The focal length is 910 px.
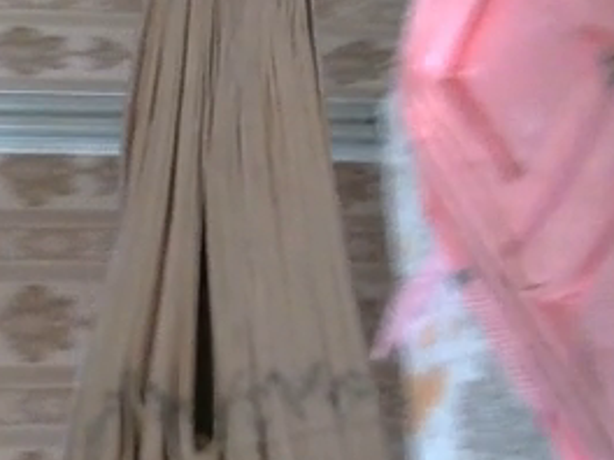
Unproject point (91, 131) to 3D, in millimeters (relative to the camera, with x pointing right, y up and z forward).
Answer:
(-189, 86, 796)

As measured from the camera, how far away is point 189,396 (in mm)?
59

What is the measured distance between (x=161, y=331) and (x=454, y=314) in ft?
1.90

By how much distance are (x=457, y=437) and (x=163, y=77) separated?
22.62 inches

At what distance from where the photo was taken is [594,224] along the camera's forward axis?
33.9 centimetres

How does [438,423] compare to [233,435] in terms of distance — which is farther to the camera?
[438,423]

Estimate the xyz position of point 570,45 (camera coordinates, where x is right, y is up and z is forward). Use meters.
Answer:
(0.098, 0.068, 0.365)

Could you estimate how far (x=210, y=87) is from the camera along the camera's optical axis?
0.231 feet

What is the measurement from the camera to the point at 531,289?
0.38 metres

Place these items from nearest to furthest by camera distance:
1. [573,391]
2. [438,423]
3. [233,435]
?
[233,435] < [573,391] < [438,423]

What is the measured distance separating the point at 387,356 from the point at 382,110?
0.719 feet

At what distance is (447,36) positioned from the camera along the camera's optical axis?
1.474ft

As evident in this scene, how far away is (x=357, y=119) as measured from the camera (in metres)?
0.85

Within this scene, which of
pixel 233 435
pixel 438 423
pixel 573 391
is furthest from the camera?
pixel 438 423

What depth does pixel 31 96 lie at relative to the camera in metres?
0.78

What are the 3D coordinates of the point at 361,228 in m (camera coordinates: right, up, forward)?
(0.047, -0.001, 0.837)

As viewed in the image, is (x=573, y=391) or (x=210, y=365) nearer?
(x=210, y=365)

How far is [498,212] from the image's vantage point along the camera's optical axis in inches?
16.12

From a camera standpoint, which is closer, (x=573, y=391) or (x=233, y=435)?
(x=233, y=435)

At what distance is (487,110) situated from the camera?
16.57 inches
